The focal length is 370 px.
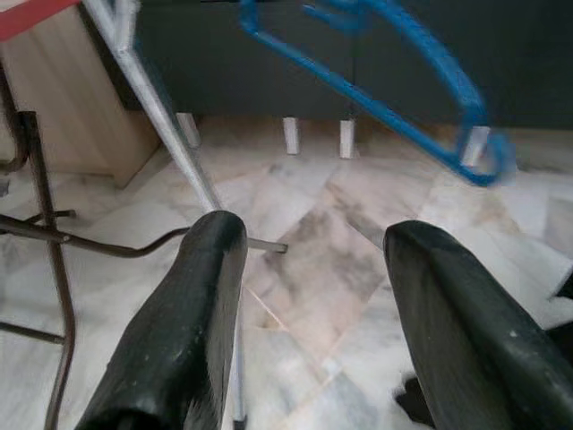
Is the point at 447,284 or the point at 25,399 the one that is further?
the point at 25,399

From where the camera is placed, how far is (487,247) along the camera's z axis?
0.981 m

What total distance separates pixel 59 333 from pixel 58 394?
9.50 inches

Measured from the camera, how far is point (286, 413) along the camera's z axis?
29.40 inches

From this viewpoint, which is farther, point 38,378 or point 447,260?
point 38,378

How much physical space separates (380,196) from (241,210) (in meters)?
0.442

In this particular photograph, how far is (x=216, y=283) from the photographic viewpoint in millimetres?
69

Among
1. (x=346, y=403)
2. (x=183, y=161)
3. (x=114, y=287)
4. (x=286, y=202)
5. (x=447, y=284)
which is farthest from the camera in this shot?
(x=286, y=202)

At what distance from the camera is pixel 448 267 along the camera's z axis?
0.073m

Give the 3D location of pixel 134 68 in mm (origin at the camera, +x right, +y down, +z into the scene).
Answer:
(-165, -158, 379)

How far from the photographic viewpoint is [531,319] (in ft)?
0.208

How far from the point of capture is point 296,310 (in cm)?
90.5

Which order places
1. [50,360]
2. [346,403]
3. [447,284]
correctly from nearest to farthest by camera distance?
[447,284] < [346,403] < [50,360]

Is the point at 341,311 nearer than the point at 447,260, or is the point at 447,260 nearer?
the point at 447,260

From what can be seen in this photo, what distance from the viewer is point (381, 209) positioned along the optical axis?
1.109 m

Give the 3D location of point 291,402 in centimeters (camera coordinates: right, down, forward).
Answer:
(0.0, 38.7, 76.0)

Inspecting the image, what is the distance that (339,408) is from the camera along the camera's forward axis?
2.439 feet

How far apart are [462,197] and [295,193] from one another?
1.696 feet

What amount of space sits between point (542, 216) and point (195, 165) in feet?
3.303

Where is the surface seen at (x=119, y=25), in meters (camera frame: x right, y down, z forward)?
(-0.164, -0.184, 0.342)

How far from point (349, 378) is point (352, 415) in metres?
0.073

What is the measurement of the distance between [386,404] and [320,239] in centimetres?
45.6

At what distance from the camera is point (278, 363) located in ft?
2.691
